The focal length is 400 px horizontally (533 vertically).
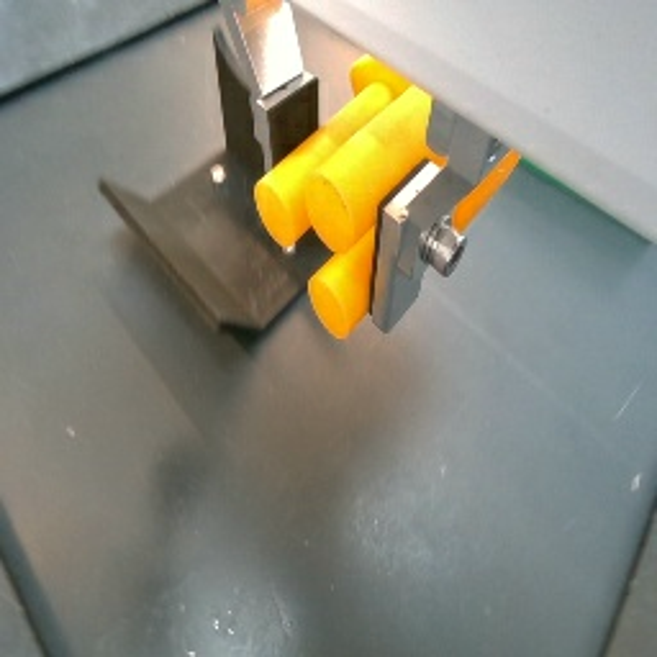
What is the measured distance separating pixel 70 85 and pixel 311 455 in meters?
0.337

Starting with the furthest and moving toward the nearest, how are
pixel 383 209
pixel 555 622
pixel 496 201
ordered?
pixel 496 201 → pixel 555 622 → pixel 383 209

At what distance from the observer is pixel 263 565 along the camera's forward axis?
189 millimetres

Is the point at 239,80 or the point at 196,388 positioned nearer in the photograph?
the point at 196,388

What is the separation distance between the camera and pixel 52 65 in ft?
1.152

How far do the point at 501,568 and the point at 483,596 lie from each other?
15 millimetres

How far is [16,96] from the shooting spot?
1.126 feet

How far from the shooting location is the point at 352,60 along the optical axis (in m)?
0.397

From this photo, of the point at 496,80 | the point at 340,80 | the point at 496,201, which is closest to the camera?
the point at 496,80

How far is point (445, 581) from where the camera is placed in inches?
7.48

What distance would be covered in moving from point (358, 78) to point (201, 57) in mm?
292

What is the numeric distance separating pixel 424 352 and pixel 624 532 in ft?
0.401

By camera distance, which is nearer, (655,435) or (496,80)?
(496,80)

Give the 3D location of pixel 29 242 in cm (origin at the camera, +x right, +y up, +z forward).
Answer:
(-20.0, 4.4, 27.2)

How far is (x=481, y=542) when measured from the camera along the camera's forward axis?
0.652 ft

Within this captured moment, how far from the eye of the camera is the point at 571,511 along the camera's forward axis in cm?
20.8

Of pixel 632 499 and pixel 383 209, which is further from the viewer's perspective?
pixel 632 499

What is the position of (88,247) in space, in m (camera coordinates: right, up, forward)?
(-0.159, 0.041, 0.272)

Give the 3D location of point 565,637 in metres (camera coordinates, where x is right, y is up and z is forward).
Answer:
(0.112, -0.106, 0.182)

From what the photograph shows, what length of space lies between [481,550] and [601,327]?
0.151 meters

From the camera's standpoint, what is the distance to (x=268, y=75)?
0.454 feet

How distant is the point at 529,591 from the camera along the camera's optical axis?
0.190 meters

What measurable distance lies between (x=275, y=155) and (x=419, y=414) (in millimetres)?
138
